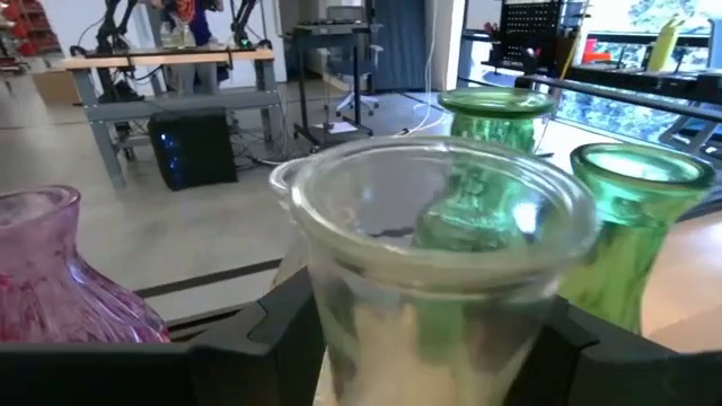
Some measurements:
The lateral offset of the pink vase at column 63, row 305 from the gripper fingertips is 11.9 centimeters left.
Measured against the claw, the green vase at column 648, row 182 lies right.
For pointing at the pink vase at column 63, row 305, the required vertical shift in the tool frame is down.
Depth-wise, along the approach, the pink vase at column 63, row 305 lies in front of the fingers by 1.4 centimeters.
